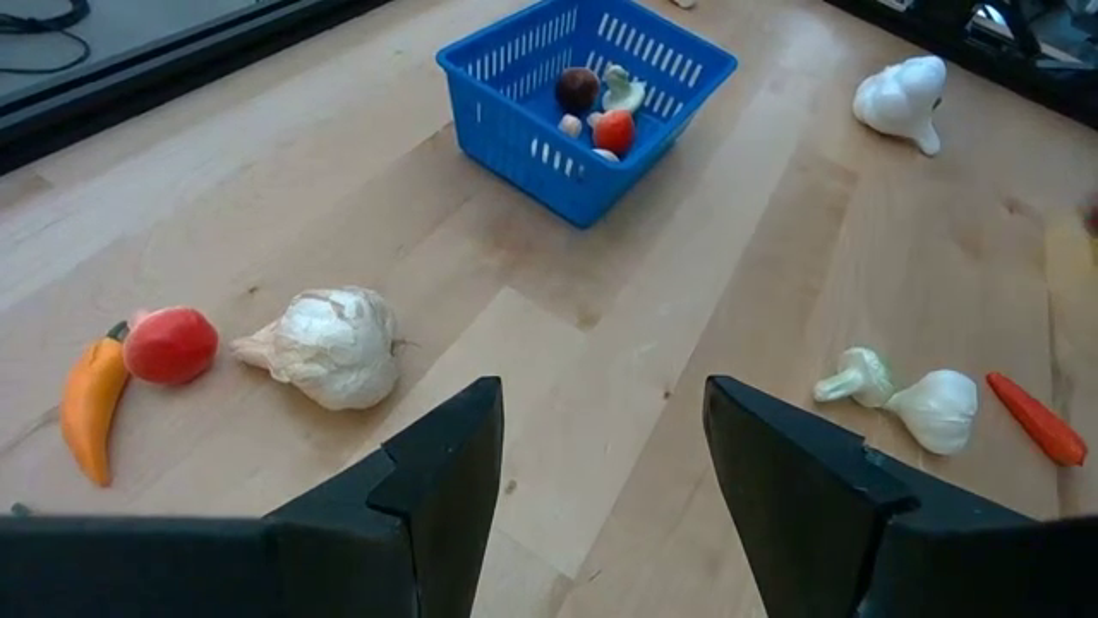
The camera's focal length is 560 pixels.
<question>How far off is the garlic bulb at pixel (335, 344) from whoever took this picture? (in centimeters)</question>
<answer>Around 18.6 centimeters.</answer>
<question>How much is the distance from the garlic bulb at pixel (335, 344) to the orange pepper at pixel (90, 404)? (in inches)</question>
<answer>Around 3.4 inches.</answer>
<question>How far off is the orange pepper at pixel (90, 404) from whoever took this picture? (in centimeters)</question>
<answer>Around 18.7 centimeters.</answer>
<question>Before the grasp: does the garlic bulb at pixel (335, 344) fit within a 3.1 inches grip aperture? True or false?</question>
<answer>True.</answer>
